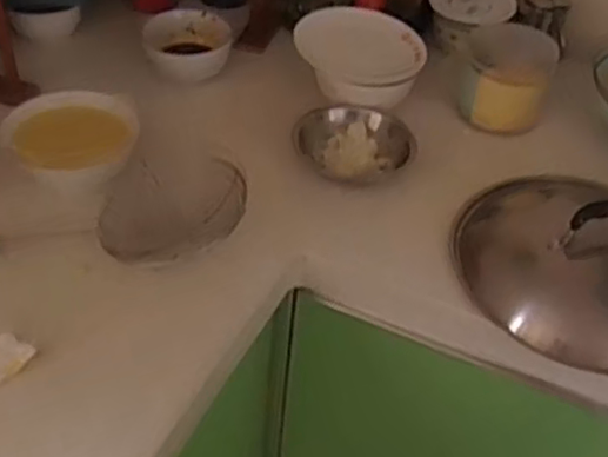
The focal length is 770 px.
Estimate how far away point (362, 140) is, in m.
0.911
